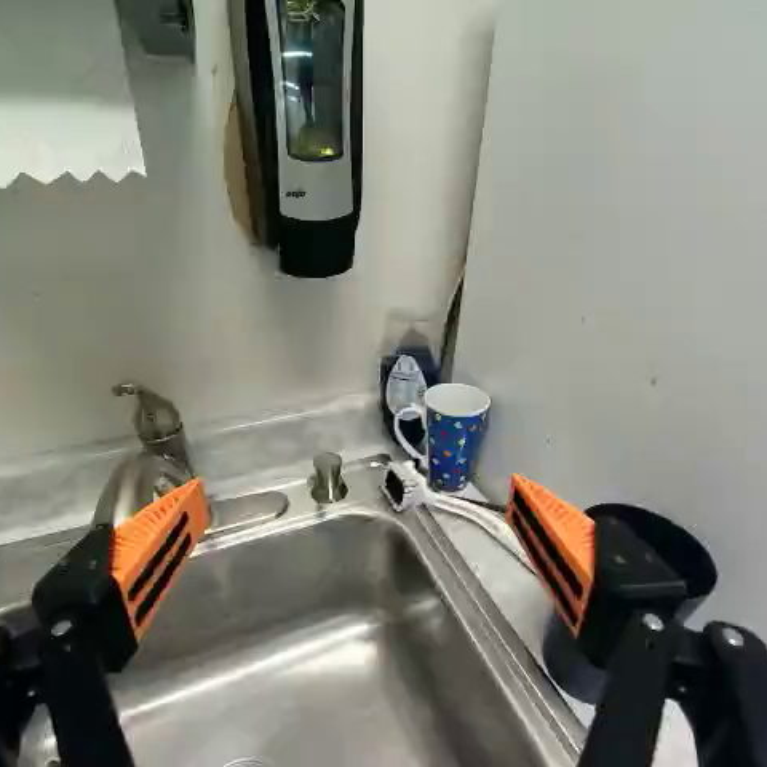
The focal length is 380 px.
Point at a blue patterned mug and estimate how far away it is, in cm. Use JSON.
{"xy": [454, 437], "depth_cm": 50.9}
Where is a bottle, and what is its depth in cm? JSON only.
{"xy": [406, 376], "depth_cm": 55.9}
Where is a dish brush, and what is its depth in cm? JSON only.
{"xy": [467, 508], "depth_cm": 51.0}
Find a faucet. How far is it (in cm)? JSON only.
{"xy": [160, 433], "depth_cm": 42.7}
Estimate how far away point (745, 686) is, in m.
0.086
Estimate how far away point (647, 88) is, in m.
0.281
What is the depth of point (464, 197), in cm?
53.8
